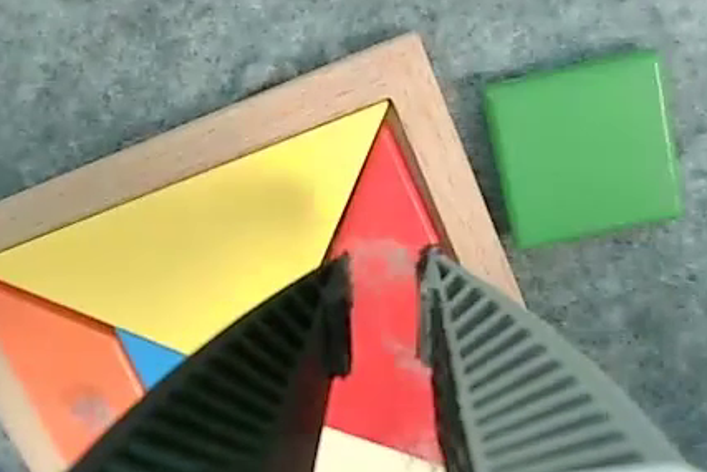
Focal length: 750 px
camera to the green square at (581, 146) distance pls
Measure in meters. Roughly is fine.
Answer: Roughly 0.15 m.
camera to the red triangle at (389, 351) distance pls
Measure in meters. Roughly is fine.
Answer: Roughly 0.16 m.
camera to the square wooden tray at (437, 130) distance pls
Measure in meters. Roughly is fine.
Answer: Roughly 0.15 m.
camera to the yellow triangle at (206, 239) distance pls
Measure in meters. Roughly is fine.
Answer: Roughly 0.16 m.
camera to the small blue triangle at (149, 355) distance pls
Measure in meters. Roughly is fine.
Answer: Roughly 0.17 m.
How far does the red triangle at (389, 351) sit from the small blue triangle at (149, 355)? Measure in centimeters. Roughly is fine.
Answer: I'd say 5 cm.
